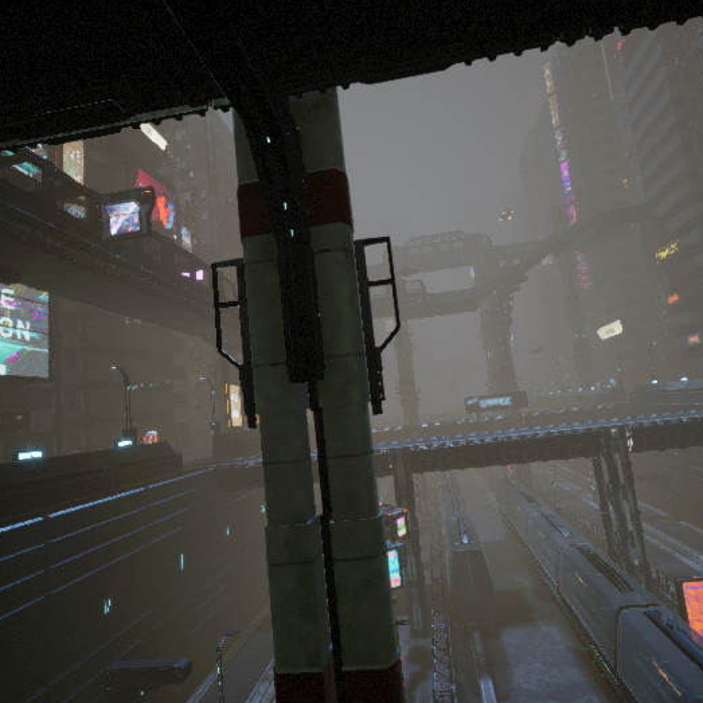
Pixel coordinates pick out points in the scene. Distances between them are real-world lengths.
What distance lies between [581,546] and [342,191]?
1032 inches

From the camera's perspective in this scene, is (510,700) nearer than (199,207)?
Yes

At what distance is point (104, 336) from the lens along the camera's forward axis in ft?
121

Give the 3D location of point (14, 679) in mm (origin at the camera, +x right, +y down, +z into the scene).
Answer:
(-11543, 11305, 15329)

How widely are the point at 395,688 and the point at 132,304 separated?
28.1 metres

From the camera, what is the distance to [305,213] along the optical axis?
26.9 feet

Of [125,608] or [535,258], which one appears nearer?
[125,608]

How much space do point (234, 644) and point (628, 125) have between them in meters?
81.7

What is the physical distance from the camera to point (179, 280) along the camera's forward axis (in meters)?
30.2

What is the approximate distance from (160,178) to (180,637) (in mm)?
43159

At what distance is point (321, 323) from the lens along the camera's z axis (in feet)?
26.6

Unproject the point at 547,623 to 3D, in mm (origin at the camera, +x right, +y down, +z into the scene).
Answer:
(13499, 18622, 28271)

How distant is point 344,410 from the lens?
7860 mm

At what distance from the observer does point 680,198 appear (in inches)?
2006

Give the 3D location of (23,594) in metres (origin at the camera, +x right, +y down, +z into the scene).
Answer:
(-11.57, 8.66, 15.86)

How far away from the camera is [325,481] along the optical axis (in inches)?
325

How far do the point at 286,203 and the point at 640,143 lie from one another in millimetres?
71443

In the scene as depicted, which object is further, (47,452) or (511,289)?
(511,289)

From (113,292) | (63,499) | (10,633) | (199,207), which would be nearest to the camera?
(10,633)

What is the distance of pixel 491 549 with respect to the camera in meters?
43.9

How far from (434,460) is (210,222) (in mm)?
44720

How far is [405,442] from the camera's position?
2975cm

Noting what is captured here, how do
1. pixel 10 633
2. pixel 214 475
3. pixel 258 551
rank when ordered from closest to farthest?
pixel 10 633 → pixel 214 475 → pixel 258 551
